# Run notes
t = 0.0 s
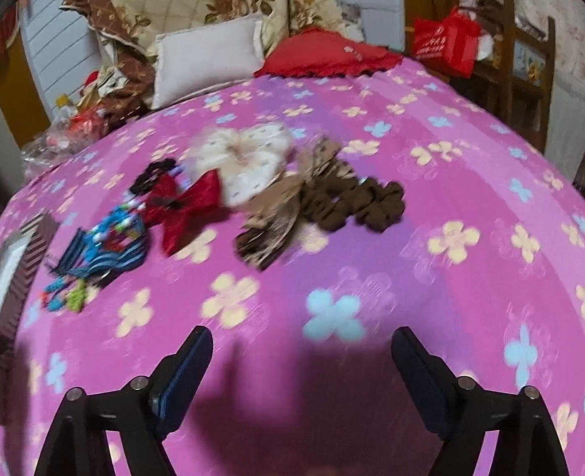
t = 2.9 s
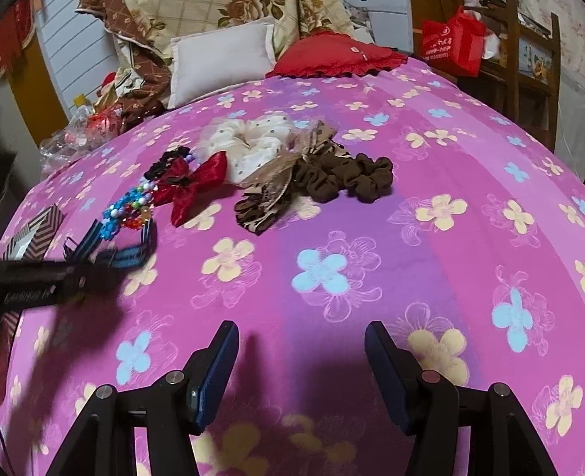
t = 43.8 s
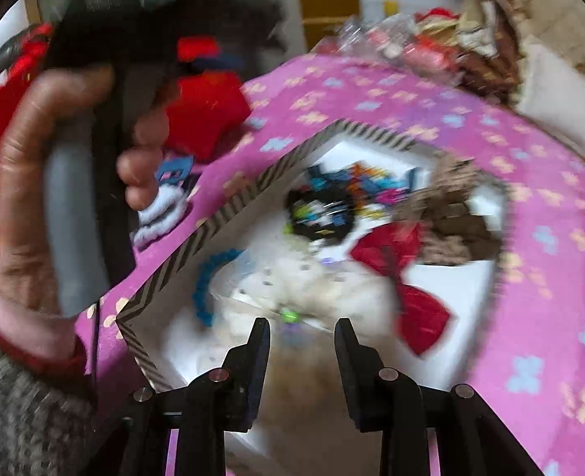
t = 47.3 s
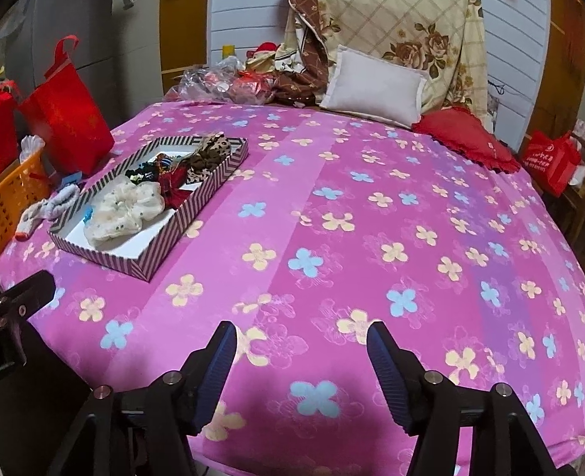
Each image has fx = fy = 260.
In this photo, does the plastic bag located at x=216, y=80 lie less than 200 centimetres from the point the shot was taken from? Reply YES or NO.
YES
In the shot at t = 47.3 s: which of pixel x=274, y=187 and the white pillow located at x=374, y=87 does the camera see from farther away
the white pillow located at x=374, y=87
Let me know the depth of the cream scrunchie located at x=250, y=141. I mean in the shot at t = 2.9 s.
26.2 centimetres
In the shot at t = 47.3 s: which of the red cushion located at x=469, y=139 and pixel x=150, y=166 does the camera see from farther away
the red cushion located at x=469, y=139
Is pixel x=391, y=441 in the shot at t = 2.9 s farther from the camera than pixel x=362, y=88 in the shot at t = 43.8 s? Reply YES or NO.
NO
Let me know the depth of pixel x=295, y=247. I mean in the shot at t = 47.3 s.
30.1 centimetres
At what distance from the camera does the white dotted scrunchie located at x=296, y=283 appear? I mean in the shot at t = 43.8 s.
15.5 centimetres
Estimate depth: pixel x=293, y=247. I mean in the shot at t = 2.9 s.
18.1 centimetres
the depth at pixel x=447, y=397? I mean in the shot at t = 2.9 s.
5.5 centimetres
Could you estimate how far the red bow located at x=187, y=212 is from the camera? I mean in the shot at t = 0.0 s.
19.5 centimetres
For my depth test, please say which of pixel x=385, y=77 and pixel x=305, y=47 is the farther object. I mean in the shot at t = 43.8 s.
pixel x=305, y=47
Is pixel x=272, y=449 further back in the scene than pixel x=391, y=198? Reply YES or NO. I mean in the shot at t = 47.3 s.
NO
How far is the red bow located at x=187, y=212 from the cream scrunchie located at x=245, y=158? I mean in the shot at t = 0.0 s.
8.1 centimetres
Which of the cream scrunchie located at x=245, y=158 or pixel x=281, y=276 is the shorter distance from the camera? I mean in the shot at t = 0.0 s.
pixel x=281, y=276
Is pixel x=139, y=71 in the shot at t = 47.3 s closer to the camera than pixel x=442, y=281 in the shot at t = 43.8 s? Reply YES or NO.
NO
